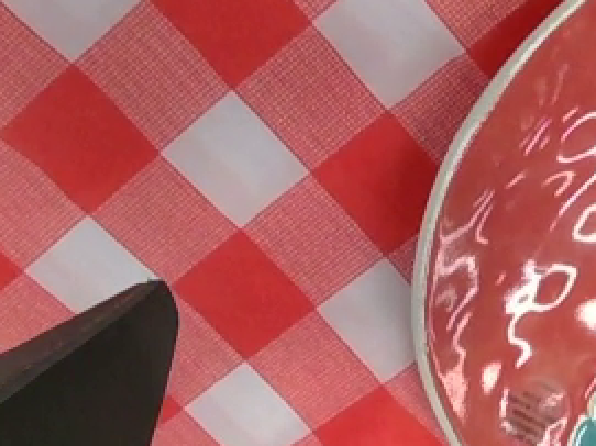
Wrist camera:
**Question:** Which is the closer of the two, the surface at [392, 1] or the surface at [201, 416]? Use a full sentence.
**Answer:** Out of the surface at [392, 1] and the surface at [201, 416], closest to the camera is the surface at [392, 1].

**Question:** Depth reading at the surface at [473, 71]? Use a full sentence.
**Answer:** Looking through the camera, the surface at [473, 71] is about 0.228 m away.

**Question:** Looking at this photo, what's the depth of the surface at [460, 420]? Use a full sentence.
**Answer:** The distance from the camera to the surface at [460, 420] is 0.246 m.

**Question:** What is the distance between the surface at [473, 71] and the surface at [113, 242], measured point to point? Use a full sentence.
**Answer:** Going straight from the surface at [473, 71] to the surface at [113, 242] covers 0.115 m.

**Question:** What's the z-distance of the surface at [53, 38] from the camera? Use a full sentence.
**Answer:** The distance from the camera to the surface at [53, 38] is 0.239 m.

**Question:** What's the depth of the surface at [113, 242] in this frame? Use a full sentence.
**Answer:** Along the camera's viewing axis, the surface at [113, 242] is 0.261 m out.

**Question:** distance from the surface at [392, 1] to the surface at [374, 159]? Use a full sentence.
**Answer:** As the crow flies, the surface at [392, 1] to the surface at [374, 159] is 0.044 m.

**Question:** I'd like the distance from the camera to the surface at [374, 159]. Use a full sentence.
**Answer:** The surface at [374, 159] lies at roughly 0.242 m from the camera.

